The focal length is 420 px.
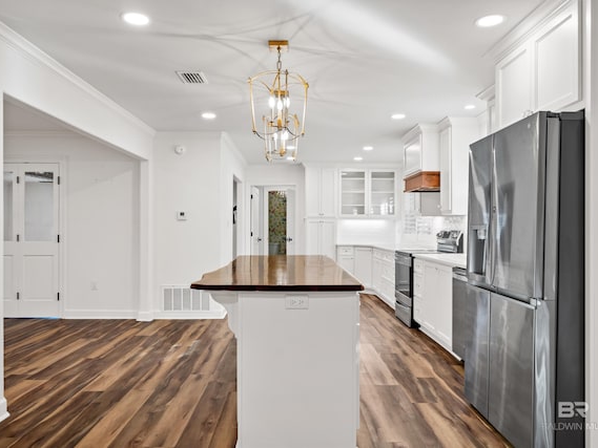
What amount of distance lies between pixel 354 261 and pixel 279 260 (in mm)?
4198

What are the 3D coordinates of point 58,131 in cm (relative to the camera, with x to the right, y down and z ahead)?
(-312, -120, 532)

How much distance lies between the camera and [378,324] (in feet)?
17.1

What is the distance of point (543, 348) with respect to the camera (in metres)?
2.09

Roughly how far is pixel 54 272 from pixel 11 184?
1.31 metres

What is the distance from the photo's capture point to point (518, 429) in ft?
7.41

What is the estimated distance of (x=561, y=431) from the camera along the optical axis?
2.05 meters

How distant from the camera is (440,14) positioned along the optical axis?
2485 mm

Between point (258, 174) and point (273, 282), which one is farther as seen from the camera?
point (258, 174)

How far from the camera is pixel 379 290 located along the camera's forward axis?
22.8 feet

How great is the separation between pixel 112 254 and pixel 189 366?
8.15 feet

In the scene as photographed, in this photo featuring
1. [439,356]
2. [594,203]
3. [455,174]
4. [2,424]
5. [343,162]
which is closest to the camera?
[594,203]

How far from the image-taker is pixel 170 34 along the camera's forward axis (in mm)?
2720

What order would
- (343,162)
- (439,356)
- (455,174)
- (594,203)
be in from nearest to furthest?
(594,203), (439,356), (455,174), (343,162)

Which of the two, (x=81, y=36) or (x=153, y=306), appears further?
(x=153, y=306)

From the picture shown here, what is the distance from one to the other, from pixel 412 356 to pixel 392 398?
1072mm

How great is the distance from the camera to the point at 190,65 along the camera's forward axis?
3252 millimetres

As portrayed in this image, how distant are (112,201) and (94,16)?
11.0 feet

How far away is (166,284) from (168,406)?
2.82 metres

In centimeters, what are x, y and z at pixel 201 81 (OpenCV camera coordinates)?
(-85, -124, 359)

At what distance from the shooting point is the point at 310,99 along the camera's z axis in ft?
13.7

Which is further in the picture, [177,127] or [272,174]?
[272,174]

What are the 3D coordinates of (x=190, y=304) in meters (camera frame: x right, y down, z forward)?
(-1.44, 1.07, 5.49)
